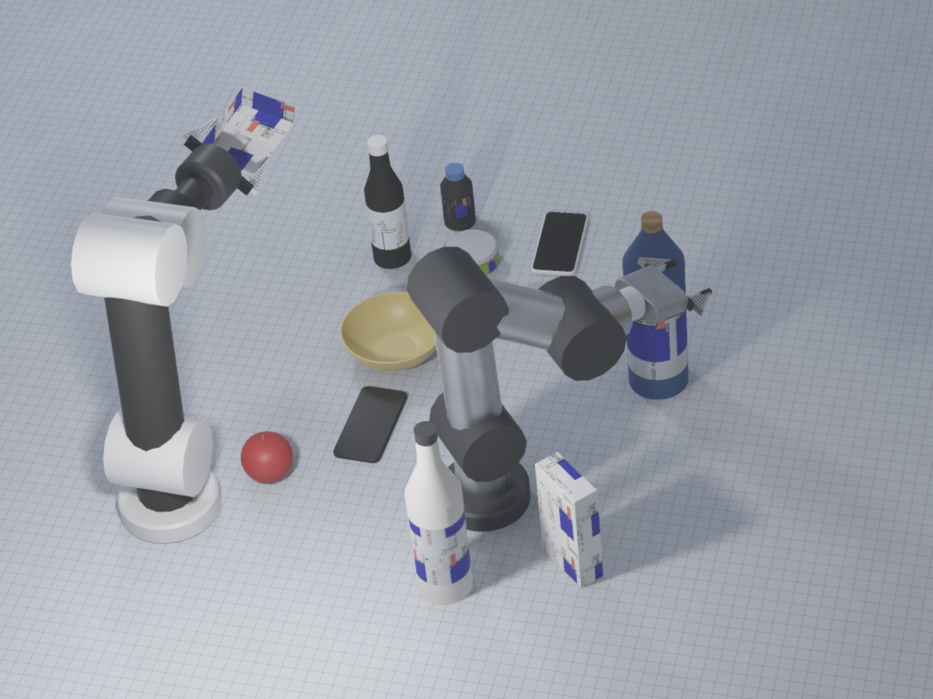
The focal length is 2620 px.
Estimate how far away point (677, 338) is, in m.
3.753
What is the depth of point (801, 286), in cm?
397.5
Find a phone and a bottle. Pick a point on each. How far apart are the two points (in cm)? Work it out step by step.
Phone: at (370, 424), depth ≈ 382.1 cm
Bottle: at (457, 199), depth ≈ 409.1 cm
Difference in the image plane ≈ 36.7 cm
Depth difference = 409.1 - 382.1 = 27.0 cm
Distance = √(difference in the image plane² + depth difference²) = √(36.7² + 27.0²) = 45.6 cm
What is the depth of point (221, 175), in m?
3.698
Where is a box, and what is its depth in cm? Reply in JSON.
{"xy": [569, 519], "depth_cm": 349.1}
